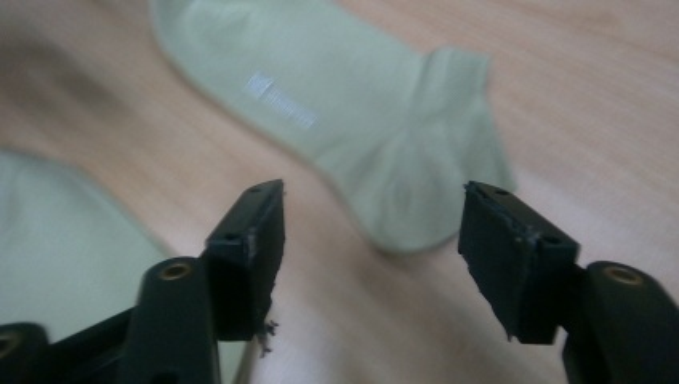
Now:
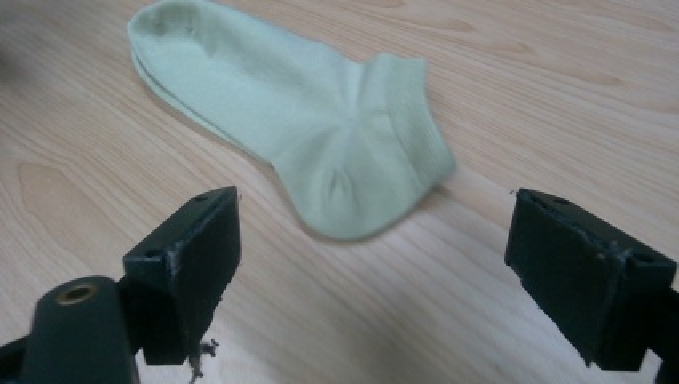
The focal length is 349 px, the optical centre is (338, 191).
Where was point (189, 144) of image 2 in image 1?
[224, 138]
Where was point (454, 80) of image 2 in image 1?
[521, 62]
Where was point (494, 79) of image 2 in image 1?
[568, 61]
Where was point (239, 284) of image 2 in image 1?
[293, 301]
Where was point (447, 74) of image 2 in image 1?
[514, 53]
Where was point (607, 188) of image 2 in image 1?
out of view
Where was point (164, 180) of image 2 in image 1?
[200, 181]
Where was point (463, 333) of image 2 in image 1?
[522, 359]
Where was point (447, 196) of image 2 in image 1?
hidden
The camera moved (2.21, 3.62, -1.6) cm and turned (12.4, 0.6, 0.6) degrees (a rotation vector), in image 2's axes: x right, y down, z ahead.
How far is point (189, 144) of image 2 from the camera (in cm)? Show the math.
Match in image 1: (224, 138)
Lens distortion: small
Corrected for the turn = (224, 138) rotated by (-12.4, -0.6, -0.6) degrees = (221, 215)
Disparity in y = 215 − 144 = 71 px
Pixels from centre = 215 − 191 = 24 px
Depth = (focal length × move down − pixels from centre × move ahead) / disparity = (349 × 3.62 − 24 × (-1.6)) / 71 = (1263.38 − (-38.4)) / 71 = 1301.78 / 71 = 18.3 cm
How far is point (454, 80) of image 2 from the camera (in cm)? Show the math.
Match in image 1: (521, 62)
Lens distortion: small
Corrected for the turn = (521, 62) rotated by (-12.4, -0.6, -0.6) degrees = (506, 141)
Disparity in y = 141 − 80 = 61 px
Pixels from centre = 141 − 191 = -50 px
Depth = (focal length × move down − pixels from centre × move ahead) / disparity = (349 × 3.62 − (-50) × (-1.6)) / 61 = (1263.38 − 80) / 61 = 1183.38 / 61 = 19.4 cm
